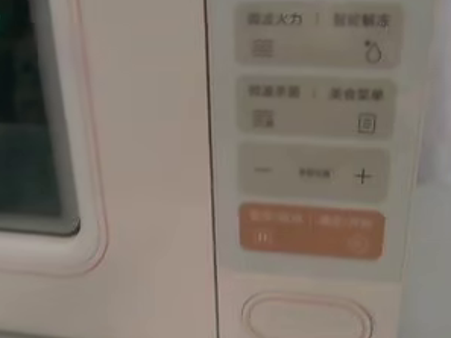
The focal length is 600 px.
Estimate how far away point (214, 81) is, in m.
0.226
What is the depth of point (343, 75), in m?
0.215
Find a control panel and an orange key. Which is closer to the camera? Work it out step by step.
Control panel: at (312, 102), depth ~ 22.2 cm
Orange key: at (309, 232), depth ~ 24.6 cm
Depths: 22.2 < 24.6
Closer: control panel
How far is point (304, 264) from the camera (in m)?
0.253
